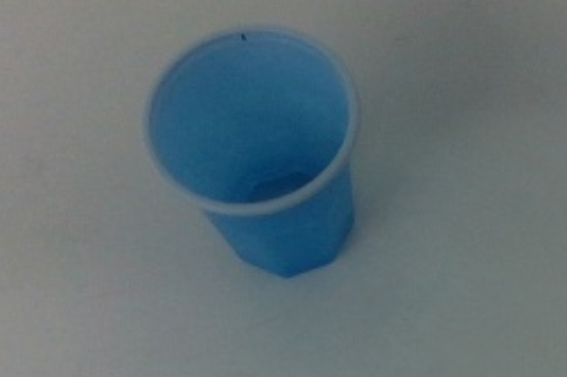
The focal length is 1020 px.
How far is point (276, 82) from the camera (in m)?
0.37
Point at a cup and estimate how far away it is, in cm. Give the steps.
Position in the image: (256, 145)
Edge pixels: (190, 50), (351, 230)
Size in pixels = √((351 - 190)² + (230 - 50)²) = 241 px
Real size ≈ 8.7 cm
Depth = focal length · real size / size in pixels = 1020 · 8.7 / 241 = 36.8 cm
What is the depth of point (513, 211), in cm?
41.3
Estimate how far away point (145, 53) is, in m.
0.45
